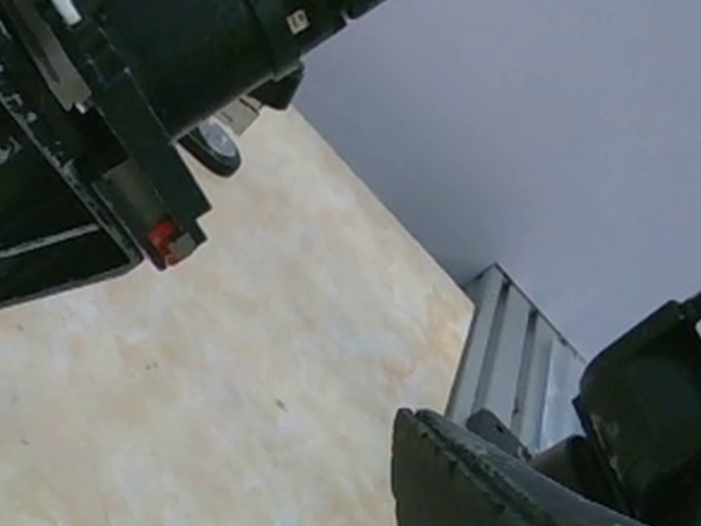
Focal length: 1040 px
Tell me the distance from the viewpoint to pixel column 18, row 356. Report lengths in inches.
14.0 in
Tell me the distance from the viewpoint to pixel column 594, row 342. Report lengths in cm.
83.1 cm
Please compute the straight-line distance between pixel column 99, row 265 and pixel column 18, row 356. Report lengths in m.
0.087 m
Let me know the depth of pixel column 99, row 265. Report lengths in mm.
291 mm
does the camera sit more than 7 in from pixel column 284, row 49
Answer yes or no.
Yes
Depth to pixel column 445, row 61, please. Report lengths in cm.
77.6 cm
